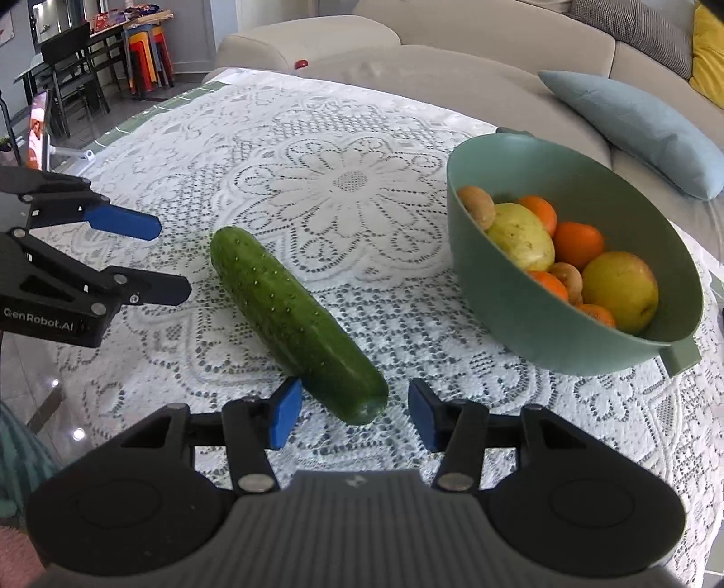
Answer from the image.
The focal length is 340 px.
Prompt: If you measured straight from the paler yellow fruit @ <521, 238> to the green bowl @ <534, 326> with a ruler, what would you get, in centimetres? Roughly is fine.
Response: Approx. 6 centimetres

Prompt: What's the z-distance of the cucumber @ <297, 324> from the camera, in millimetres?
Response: Approx. 151 millimetres

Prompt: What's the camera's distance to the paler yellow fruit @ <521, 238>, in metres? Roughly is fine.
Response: Approx. 0.18 metres

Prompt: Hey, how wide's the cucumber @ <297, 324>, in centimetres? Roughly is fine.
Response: Approx. 3 centimetres

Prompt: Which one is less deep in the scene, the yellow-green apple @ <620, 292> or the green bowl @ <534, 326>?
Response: The green bowl

